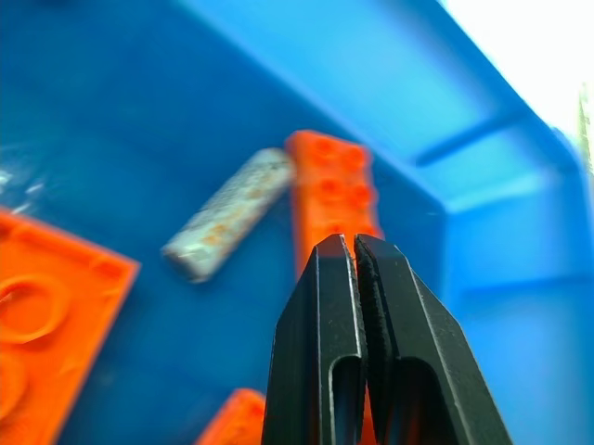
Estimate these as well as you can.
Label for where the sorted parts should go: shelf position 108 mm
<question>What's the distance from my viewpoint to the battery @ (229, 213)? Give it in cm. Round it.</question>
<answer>12 cm</answer>
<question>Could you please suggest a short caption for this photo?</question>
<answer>Gripper over a blue bin</answer>
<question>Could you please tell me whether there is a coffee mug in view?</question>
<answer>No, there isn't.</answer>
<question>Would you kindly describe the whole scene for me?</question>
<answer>A black two-fingered gripper reaches into a blue plastic bin. Inside are several orange plastic pieces and a worn, greyish cylinder, all somewhat out of focus. A bright area shows beyond the rim at the upper right.</answer>
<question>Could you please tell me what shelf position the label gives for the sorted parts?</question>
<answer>The label gives a shelf position of 108 mm.</answer>
